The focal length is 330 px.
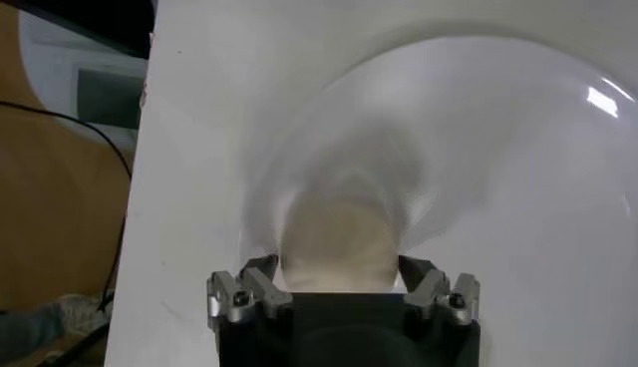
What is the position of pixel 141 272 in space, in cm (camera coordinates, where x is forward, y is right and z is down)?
(25.1, -14.1, 6.8)

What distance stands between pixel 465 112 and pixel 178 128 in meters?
0.212

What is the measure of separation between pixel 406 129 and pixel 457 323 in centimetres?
13.6

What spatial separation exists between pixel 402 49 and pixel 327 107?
0.205 feet

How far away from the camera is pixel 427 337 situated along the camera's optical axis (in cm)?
13.7

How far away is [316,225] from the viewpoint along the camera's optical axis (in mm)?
248

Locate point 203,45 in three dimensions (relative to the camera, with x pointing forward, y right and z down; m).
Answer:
(0.246, -0.090, -0.106)

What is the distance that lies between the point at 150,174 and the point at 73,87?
728 mm

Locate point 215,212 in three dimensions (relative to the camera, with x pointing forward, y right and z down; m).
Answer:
(0.249, -0.081, 0.021)

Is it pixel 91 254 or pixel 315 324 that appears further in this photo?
pixel 91 254

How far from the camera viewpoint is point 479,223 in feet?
0.788

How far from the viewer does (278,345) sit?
128mm

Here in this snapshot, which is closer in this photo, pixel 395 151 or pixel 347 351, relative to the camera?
pixel 347 351

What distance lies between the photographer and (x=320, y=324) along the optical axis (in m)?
0.142

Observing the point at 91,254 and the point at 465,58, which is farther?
the point at 91,254

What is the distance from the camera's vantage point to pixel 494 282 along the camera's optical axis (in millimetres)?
241

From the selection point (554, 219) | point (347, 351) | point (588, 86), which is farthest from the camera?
point (554, 219)

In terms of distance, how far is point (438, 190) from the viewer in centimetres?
24.0

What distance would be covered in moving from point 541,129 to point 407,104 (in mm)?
97

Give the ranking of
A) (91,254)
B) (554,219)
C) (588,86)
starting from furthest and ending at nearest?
1. (91,254)
2. (554,219)
3. (588,86)

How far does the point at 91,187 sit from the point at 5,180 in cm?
26.2

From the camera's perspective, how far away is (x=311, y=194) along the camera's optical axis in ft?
0.777

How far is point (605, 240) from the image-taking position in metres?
0.235
